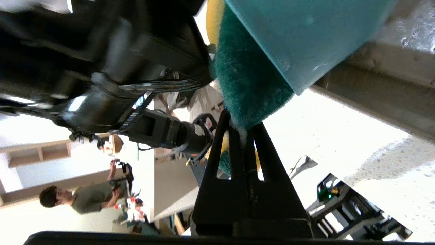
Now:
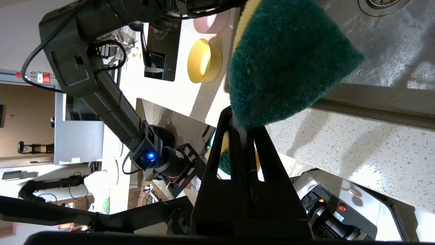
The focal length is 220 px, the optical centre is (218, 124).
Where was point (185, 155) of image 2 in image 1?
[205, 130]
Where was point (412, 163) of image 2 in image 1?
out of view
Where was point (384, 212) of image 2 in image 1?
out of view
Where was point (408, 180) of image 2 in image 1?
out of view
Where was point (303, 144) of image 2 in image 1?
[376, 179]
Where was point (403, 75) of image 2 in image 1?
out of view
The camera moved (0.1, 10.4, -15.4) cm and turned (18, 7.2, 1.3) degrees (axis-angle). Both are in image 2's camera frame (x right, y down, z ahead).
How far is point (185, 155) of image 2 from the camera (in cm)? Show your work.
Match in image 1: (205, 130)
Lens distortion: small
Without the rotation = (205, 130) rotated by (-18, -7.2, -1.3) degrees = (176, 204)
Parallax in y = 204 − 155 = 49 px
Pixels from centre = 204 − 124 = 80 px
Depth = (focal length × move down − pixels from centre × move ahead) / parallax = (220 × 10.4 − 80 × (-15.4)) / 49 = (2288 − (-1232)) / 49 = 3520 / 49 = 71.8 cm
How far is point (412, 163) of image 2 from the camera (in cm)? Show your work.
Match in image 1: out of view, so can't triangulate
Depth by eye ≈ 28.1 cm
